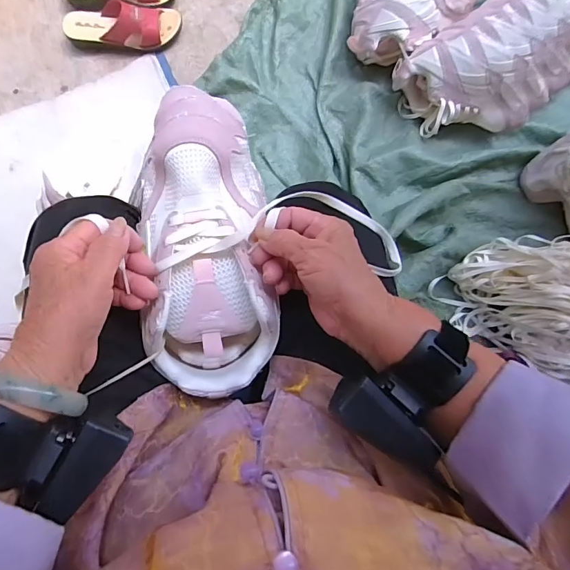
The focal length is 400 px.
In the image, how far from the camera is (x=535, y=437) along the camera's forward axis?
0.811 feet

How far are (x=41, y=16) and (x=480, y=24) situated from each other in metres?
0.876

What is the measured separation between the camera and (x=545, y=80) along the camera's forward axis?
0.792m

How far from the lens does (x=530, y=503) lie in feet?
0.793

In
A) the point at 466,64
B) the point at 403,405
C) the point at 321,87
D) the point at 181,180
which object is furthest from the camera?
the point at 321,87

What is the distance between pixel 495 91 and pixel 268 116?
1.352 ft

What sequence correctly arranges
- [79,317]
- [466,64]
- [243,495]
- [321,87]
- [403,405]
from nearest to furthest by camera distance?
1. [243,495]
2. [79,317]
3. [403,405]
4. [466,64]
5. [321,87]

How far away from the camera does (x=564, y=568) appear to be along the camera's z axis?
252 mm

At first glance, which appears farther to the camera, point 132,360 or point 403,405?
point 132,360

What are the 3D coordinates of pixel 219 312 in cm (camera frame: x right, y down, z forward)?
(-5.6, 2.1, 33.5)

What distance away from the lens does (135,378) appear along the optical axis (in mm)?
344

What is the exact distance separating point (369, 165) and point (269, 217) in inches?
19.14

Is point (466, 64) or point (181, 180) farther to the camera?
point (466, 64)

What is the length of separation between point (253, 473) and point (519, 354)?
0.655 meters

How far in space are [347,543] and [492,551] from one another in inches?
3.01

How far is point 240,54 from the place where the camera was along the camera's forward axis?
2.537ft

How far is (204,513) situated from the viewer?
8.05 inches

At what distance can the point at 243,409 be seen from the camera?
0.330 meters

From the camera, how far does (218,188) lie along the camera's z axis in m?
0.350

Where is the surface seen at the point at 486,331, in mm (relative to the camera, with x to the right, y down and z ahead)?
(360, 78, 788)

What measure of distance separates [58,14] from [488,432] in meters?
1.018

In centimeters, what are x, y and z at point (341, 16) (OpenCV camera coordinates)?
(11.8, -56.6, 80.1)

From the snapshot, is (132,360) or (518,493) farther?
(132,360)
